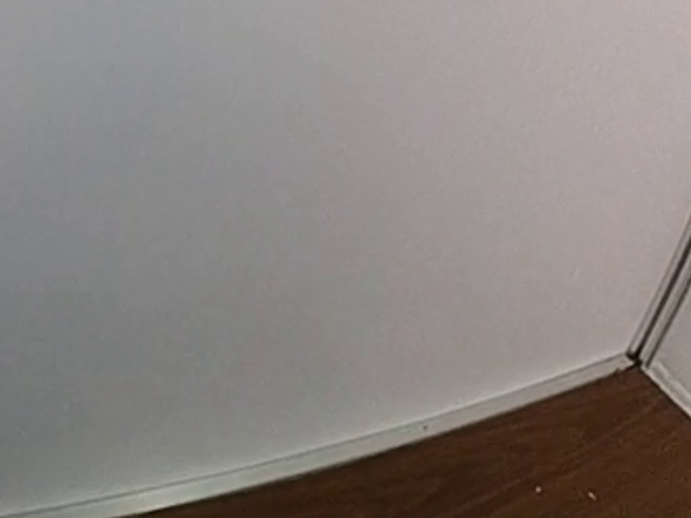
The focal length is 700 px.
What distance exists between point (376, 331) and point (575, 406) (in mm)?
299

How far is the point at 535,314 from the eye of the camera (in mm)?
718

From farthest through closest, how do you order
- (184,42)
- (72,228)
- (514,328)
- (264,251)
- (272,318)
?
1. (514,328)
2. (272,318)
3. (264,251)
4. (72,228)
5. (184,42)

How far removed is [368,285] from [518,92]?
196mm

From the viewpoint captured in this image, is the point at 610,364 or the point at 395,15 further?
the point at 610,364

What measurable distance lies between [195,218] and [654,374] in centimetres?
65.9

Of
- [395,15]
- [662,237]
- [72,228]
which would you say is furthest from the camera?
[662,237]

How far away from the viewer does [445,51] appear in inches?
18.79

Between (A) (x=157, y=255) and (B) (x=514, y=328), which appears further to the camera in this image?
(B) (x=514, y=328)

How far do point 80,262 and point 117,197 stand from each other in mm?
51

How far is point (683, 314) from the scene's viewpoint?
83.2cm

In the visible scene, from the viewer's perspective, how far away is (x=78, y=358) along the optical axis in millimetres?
467

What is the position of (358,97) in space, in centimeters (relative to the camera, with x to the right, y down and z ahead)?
(0.9, -10.8, 46.3)

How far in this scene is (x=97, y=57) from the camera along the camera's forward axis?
0.362 m

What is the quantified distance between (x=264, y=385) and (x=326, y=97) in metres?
0.250

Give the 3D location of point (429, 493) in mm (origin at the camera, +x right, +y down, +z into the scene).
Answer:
(78, 215, 619)

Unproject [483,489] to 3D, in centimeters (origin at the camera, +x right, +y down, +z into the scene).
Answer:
(13.2, 21.8, 63.5)

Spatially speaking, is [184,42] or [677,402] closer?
[184,42]

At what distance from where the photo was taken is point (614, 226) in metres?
0.706

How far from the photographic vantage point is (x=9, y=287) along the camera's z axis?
412 millimetres

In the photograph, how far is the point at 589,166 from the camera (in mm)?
630

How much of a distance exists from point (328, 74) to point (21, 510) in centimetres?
42.8

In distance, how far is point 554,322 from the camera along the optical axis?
0.746 m
